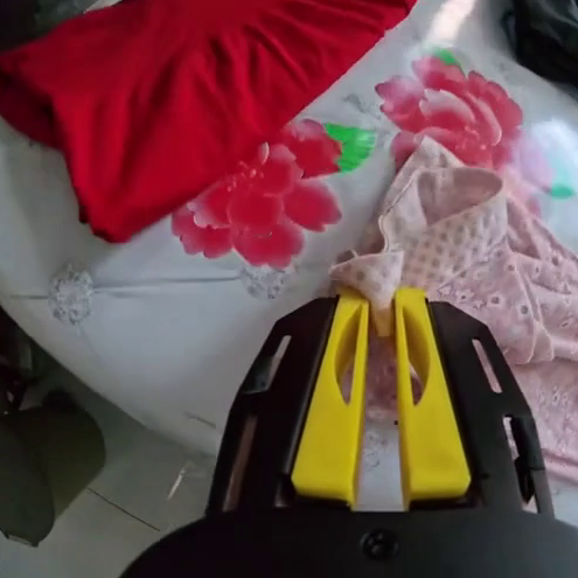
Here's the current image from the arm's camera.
Input: depth from camera for point column 147, row 43
Output: About 0.197 m.
Input: Figure out whether point column 569, row 206 or point column 153, row 215 is nearer the camera.
Output: Point column 153, row 215.
Input: which is deeper point column 255, row 283 or point column 540, row 34
Output: Point column 540, row 34.
Input: In three-dimensional space, how far apart are point column 540, row 34 and point column 569, row 206?
Output: About 0.233 m.
